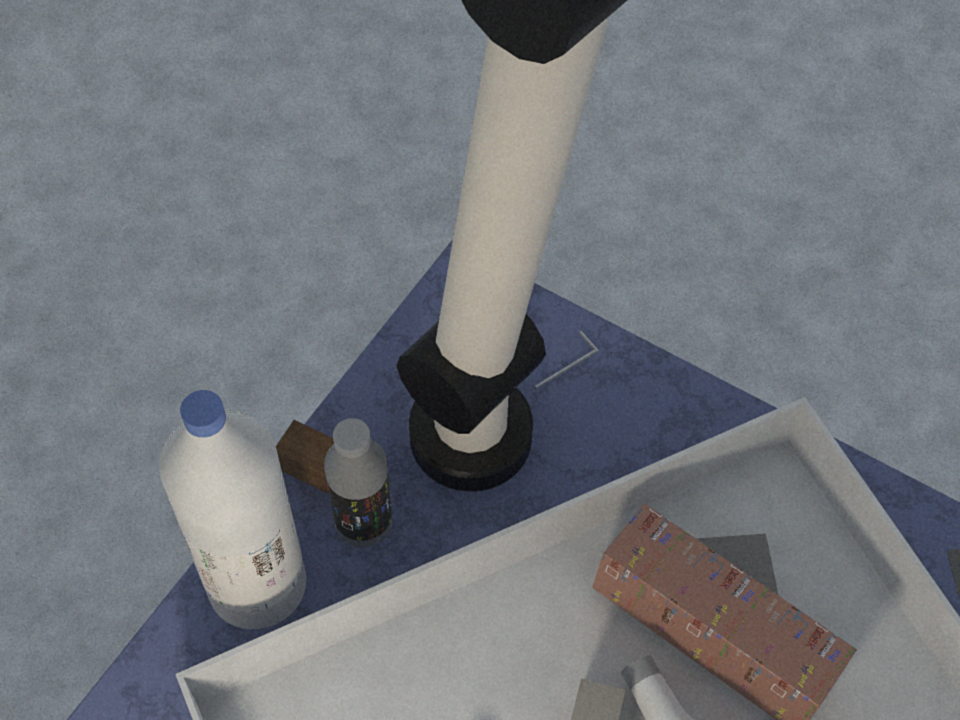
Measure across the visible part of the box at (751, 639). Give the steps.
Physical size ~ 21.1 cm
Opposite edges: (611, 543), (828, 692)
Size in the image = sqrt((828 - 611)**2 + (692 - 543)**2) = 263 px
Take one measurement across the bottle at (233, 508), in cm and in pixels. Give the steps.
Physical size ~ 8.3 cm
Opposite edges: (180, 526), (285, 491)
Size in the image = sqrt((285 - 180)**2 + (526 - 491)**2) = 111 px
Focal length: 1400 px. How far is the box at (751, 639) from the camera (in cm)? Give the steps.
Distance from the camera = focal length * physical size / size in the image = 1400 * 21.1 / 263 = 112.3 cm
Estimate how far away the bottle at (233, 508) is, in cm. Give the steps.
Distance from the camera = focal length * physical size / size in the image = 1400 * 8.3 / 111 = 104.7 cm
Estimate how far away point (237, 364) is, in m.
2.17
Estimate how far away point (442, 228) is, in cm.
231.8
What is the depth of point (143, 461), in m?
2.08
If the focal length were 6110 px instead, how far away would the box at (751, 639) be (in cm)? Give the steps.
Distance from the camera = focal length * physical size / size in the image = 6110 * 21.1 / 263 = 490.2 cm
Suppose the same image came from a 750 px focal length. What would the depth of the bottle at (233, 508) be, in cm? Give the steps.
Distance from the camera = focal length * physical size / size in the image = 750 * 8.3 / 111 = 56.1 cm
